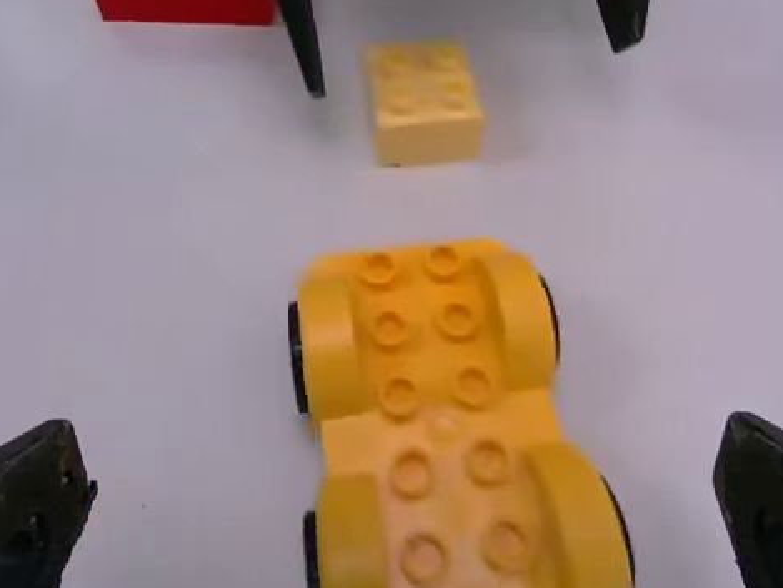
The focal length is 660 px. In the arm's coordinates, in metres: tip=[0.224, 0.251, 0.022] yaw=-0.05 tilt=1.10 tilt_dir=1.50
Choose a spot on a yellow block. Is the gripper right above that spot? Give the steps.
Yellow block: at (458, 503)
Going straight down, the gripper lands at: (396, 516)
Error right in the image: about 0.012 m
Error up in the image: about 0.002 m
Image right, in the arm's axes = (cos(yaw), sin(yaw)) = (cos(-0.05), sin(-0.05)) = (0.999, -0.050)
Image up, in the arm's axes = (-sin(yaw), cos(yaw)) = (0.050, 0.999)
Move = error right * image right + error up * image up = 0.012 * (0.999, -0.050) + 0.002 * (0.050, 0.999) = (0.012, 0.001) m
Target = tip + move = (0.224, 0.251) + (0.012, 0.001) = (0.236, 0.252) m
Length of the move = sqrt(0.012^2 + 0.001^2) = 0.012 m
Lined up (within 0.02 m)? 0.012 < 0.02, so yes
